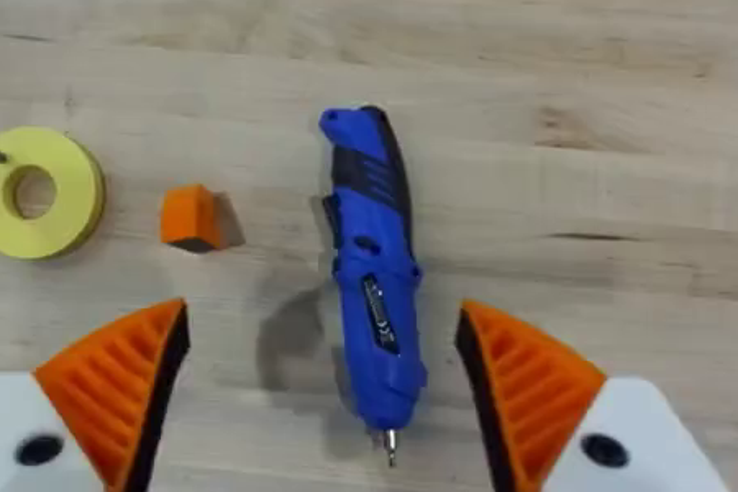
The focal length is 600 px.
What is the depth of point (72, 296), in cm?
41.6
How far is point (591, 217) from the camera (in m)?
0.408
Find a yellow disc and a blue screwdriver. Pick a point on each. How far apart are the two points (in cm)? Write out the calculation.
Yellow disc: at (27, 148), depth ≈ 40.4 cm
Blue screwdriver: at (376, 273), depth ≈ 37.0 cm
Difference in the image plane ≈ 24.6 cm
Depth difference = 40.4 − 37.0 = 3.4 cm
Straight-line distance = √(difference in the image plane² + depth difference²) = √(24.6² + 3.4²) = 24.8 cm
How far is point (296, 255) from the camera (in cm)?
41.3
